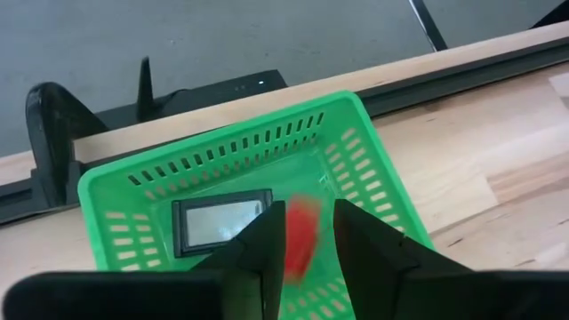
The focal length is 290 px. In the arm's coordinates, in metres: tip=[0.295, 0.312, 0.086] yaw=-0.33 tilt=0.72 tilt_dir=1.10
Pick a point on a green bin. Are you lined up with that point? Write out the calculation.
Green bin: pixel (305, 150)
Where the gripper would land, going straight down: (284, 238)
Error right in the image ~ 0.015 m
Error up in the image ~ 0.062 m
Image right, in the arm's axes = (cos(yaw), sin(yaw)) = (cos(-0.33), sin(-0.33)) = (0.946, -0.324)
Image up, in the arm's axes = (-sin(yaw), cos(yaw)) = (0.324, 0.946)
Move = error right * image right + error up * image up = 0.015 * (0.946, -0.324) + 0.062 * (0.324, 0.946) = (0.034, 0.054) m
Target = tip + move = (0.295, 0.312) + (0.034, 0.054) = (0.329, 0.366) m
Length of the move = sqrt(0.034**2 + 0.054**2) = 0.064 m
Lined up (within 0.02 m)? 0.064 >= 0.02, so no
